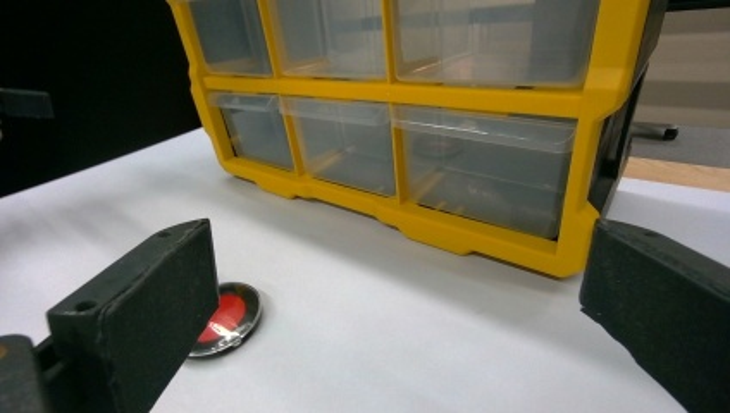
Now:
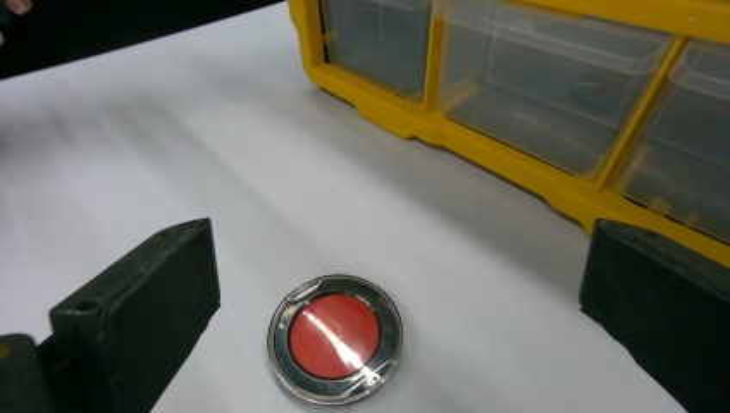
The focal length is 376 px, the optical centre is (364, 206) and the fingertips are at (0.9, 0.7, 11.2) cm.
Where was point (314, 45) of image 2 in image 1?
[224, 146]
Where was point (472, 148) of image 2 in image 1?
[329, 194]
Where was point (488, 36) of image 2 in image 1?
[338, 123]
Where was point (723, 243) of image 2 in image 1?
[482, 222]
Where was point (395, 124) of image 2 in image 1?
[281, 189]
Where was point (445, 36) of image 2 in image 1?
[296, 125]
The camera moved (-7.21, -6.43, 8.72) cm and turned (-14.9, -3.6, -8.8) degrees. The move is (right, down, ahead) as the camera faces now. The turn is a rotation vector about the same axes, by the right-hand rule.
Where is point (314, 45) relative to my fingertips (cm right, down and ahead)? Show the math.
Same point in image 1: (224, 146)
Lens distortion: small
Corrected for the turn = (224, 146) rotated by (14.9, 3.6, 8.8) degrees = (259, 21)
Parallax in x = 259 - 314 = -55 px
Pixels from centre = 259 - 364 = -105 px
Depth = (focal length * move right - pixels from centre * move ahead) / parallax = (376 * (-7.21) - (-105) * 8.72) / (-55) = (-2710.96 - (-915.6)) / (-55) = -1795.36 / (-55) = 32.6 cm
Right of the camera = (x - centre x) * depth / focal length = (314 - 364) * 32.6 / 376 = -4.3 cm
Down from the camera = (y - centre y) * depth / focal length = (45 - 206) * 32.6 / 376 = -14.0 cm
From the fingertips = (right, down, depth) - fingertips = (-4.3, -14.0, 32.6) - (0.9, 0.7, 11.2) = (-5.2, -14.7, 21.4) cm
Between the fingers? no
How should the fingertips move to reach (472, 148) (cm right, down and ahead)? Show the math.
Same point in image 1: (329, 194)
Lens distortion: small
Corrected for the turn = (329, 194) rotated by (14.9, 3.6, 8.8) degrees = (362, 90)
Parallax in x = 362 - 472 = -110 px
Pixels from centre = 362 - 364 = -2 px
Depth = (focal length * move right - pixels from centre * move ahead) / parallax = (376 * (-7.21) - (-2) * 8.72) / (-110) = (-2710.96 - (-17.44)) / (-110) = -2693.52 / (-110) = 24.5 cm
Right of the camera = (x - centre x) * depth / focal length = (472 - 364) * 24.5 / 376 = 7.0 cm
Down from the camera = (y - centre y) * depth / focal length = (148 - 206) * 24.5 / 376 = -3.8 cm
From the fingertips = (right, down, depth) - fingertips = (7.0, -3.8, 24.5) - (0.9, 0.7, 11.2) = (6.1, -4.5, 13.3) cm
Between the fingers? no
